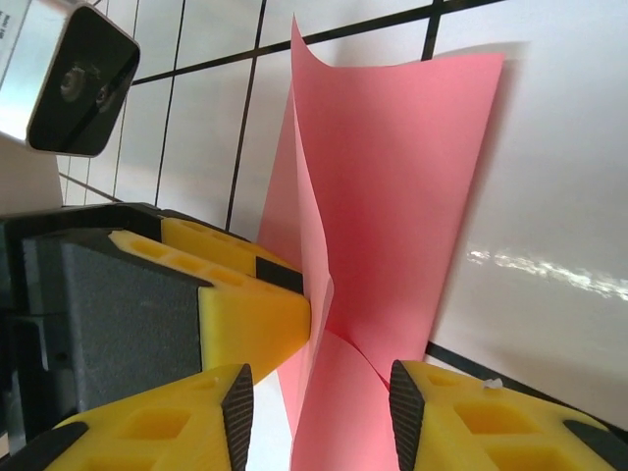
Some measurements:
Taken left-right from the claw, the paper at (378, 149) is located 1.9 cm to the right.
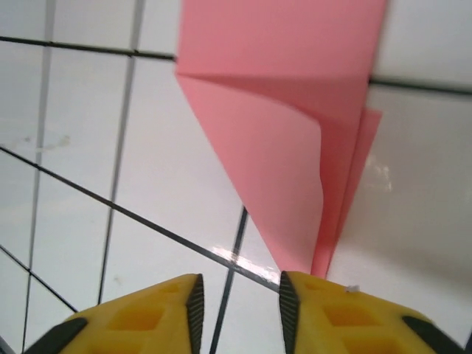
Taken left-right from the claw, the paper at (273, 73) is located 1.5 cm to the right.
